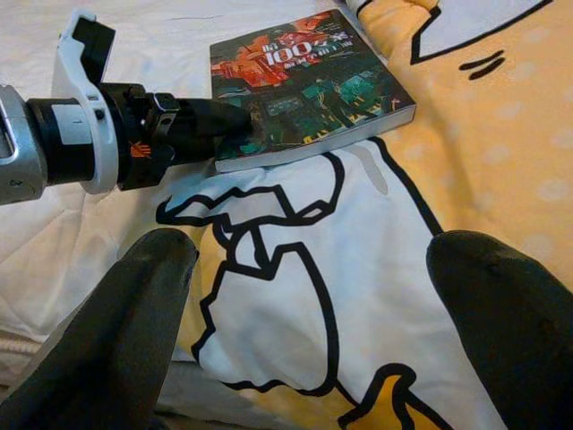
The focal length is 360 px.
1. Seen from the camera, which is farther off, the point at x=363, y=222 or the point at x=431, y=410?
Comparing the point at x=431, y=410 and the point at x=363, y=222, the more distant object is the point at x=363, y=222.
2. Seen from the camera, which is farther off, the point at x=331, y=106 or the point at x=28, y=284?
Comparing the point at x=28, y=284 and the point at x=331, y=106, the more distant object is the point at x=28, y=284.
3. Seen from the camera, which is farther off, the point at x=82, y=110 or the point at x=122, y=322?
Comparing the point at x=122, y=322 and the point at x=82, y=110, the more distant object is the point at x=82, y=110.
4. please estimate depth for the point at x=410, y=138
The depth at the point at x=410, y=138 is 0.230 m.
